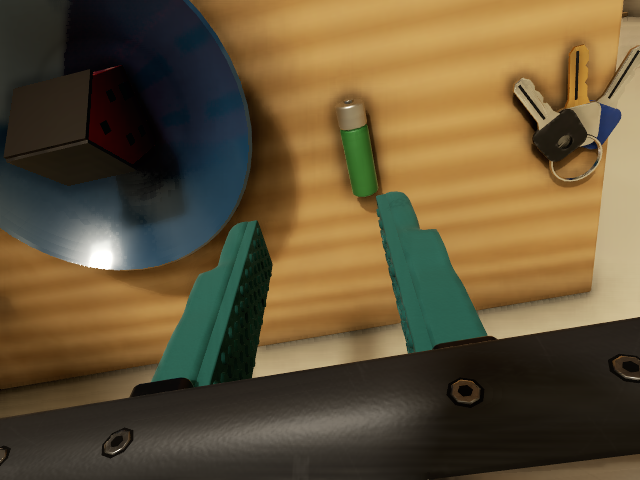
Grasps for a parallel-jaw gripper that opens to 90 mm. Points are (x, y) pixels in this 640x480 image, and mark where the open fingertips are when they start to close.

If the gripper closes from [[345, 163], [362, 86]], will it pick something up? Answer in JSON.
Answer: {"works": false, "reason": "finger_hits_object"}

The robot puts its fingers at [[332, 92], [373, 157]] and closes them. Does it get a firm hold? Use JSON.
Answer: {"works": false, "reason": "finger_hits_object"}

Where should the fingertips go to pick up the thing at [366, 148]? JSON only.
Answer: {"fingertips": [[322, 152], [391, 138]]}

